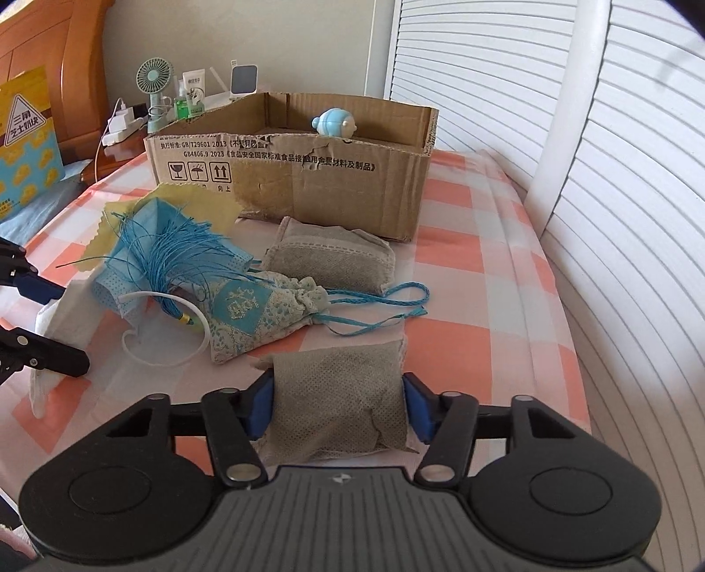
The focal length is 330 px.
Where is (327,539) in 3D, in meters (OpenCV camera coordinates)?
(-0.003, 0.039, 0.044)

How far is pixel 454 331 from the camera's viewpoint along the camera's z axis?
0.191 m

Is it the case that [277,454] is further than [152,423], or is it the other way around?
[277,454]

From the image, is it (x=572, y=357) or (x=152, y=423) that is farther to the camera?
(x=572, y=357)

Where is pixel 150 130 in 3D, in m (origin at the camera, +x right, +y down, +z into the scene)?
(-0.495, -0.440, 0.653)

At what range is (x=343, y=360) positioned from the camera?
5.49 inches

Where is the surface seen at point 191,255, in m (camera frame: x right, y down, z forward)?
(-0.082, -0.025, 0.163)

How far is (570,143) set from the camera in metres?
0.260

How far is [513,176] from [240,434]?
493 mm

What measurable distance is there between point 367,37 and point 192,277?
39.00 inches

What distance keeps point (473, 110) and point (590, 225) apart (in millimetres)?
340

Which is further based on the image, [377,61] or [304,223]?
[377,61]

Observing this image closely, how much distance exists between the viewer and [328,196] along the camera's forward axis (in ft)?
0.766

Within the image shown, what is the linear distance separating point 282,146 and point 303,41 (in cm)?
84.1

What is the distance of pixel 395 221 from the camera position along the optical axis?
0.768 ft

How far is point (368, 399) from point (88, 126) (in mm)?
953

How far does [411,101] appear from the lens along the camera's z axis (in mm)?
719

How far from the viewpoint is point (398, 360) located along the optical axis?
15.0 cm

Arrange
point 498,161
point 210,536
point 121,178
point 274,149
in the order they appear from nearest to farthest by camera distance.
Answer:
point 210,536
point 274,149
point 121,178
point 498,161

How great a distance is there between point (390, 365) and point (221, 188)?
0.672ft

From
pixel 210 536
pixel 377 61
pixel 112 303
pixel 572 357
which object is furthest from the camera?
pixel 377 61

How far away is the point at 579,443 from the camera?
0.201ft

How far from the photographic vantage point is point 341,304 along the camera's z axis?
0.205 meters
